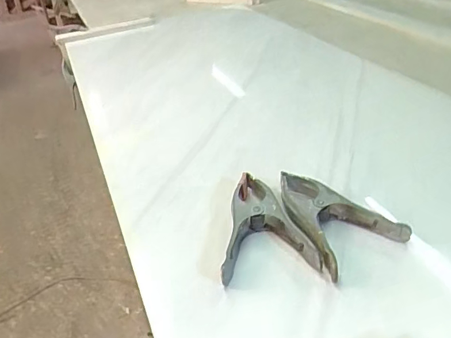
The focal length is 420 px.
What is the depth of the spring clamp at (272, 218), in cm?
49.6
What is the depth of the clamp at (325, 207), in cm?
48.9
